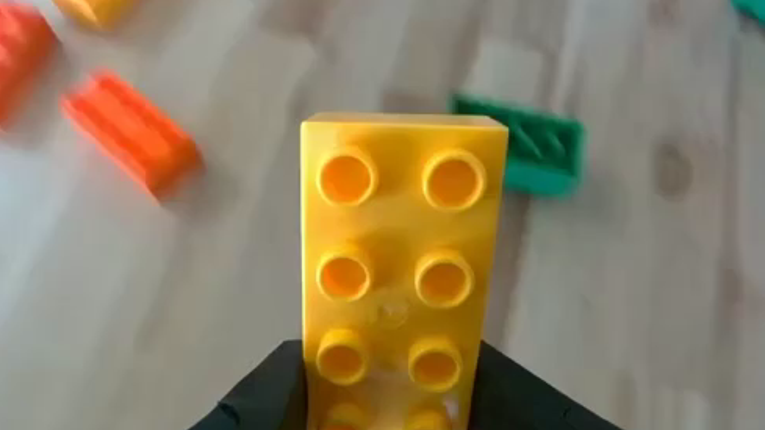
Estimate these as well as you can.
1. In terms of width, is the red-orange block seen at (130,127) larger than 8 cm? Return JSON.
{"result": false}
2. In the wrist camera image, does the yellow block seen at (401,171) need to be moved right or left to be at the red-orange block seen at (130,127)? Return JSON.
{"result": "left"}
